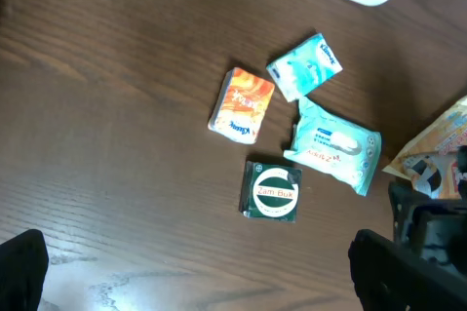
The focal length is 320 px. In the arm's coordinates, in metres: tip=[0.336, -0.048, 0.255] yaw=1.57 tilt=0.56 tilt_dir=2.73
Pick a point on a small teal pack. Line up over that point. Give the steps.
Small teal pack: pixel (300, 71)
Where the gripper would land: (136, 178)
Offset right in the picture ≈ 0.183 m
Offset up in the picture ≈ 0.124 m
Picture right, in the arm's axes = (cos(yaw), sin(yaw)) = (cos(1.57), sin(1.57)) = (0.001, 1.000)
Picture up, in the arm's axes = (-sin(yaw), cos(yaw)) = (-1.000, 0.001)
Move = offset right · picture right + offset up · picture up = 0.183 · (0.001, 1.000) + 0.124 · (-1.000, 0.001) = (-0.124, 0.183) m
New position = tip + move = (0.336, -0.048) + (-0.124, 0.183) = (0.212, 0.135) m
Length of the move = √((-0.124)² + 0.183²) = 0.221 m
Lined up to begin with (within 0.02 m)? 0.221 ≥ 0.02, so no
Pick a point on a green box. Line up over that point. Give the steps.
Green box: pixel (272, 180)
Where the gripper would land: (136, 178)
Offset right in the picture ≈ 0.150 m
Offset up in the picture ≈ -0.002 m
Picture right, in the arm's axes = (cos(yaw), sin(yaw)) = (cos(1.57), sin(1.57)) = (0.001, 1.000)
Picture up, in the arm's axes = (-sin(yaw), cos(yaw)) = (-1.000, 0.001)
Move = offset right · picture right + offset up · picture up = 0.150 · (0.001, 1.000) + (-0.002) · (-1.000, 0.001) = (0.002, 0.150) m
New position = tip + move = (0.336, -0.048) + (0.002, 0.150) = (0.338, 0.102) m
Length of the move = √(0.002² + 0.150²) = 0.150 m
Lined up to begin with (within 0.02 m)? 0.150 ≥ 0.02, so no
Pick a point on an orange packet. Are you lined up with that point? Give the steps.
Orange packet: pixel (246, 95)
Where the gripper would land: (136, 178)
Offset right in the picture ≈ 0.116 m
Offset up in the picture ≈ 0.093 m
Picture right, in the arm's axes = (cos(yaw), sin(yaw)) = (cos(1.57), sin(1.57)) = (0.001, 1.000)
Picture up, in the arm's axes = (-sin(yaw), cos(yaw)) = (-1.000, 0.001)
Move = offset right · picture right + offset up · picture up = 0.116 · (0.001, 1.000) + 0.093 · (-1.000, 0.001) = (-0.093, 0.116) m
New position = tip + move = (0.336, -0.048) + (-0.093, 0.116) = (0.243, 0.068) m
Length of the move = √((-0.093)² + 0.116²) = 0.149 m
Lined up (within 0.02 m)? 0.149 ≥ 0.02, so no
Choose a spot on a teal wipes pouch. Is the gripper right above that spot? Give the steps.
Teal wipes pouch: pixel (336, 146)
Where the gripper would land: (136, 178)
Offset right in the picture ≈ 0.228 m
Offset up in the picture ≈ 0.037 m
Picture right, in the arm's axes = (cos(yaw), sin(yaw)) = (cos(1.57), sin(1.57)) = (0.001, 1.000)
Picture up, in the arm's axes = (-sin(yaw), cos(yaw)) = (-1.000, 0.001)
Move = offset right · picture right + offset up · picture up = 0.228 · (0.001, 1.000) + 0.037 · (-1.000, 0.001) = (-0.037, 0.228) m
New position = tip + move = (0.336, -0.048) + (-0.037, 0.228) = (0.299, 0.180) m
Length of the move = √((-0.037)² + 0.228²) = 0.231 m
Lined up (within 0.02 m)? 0.231 ≥ 0.02, so no
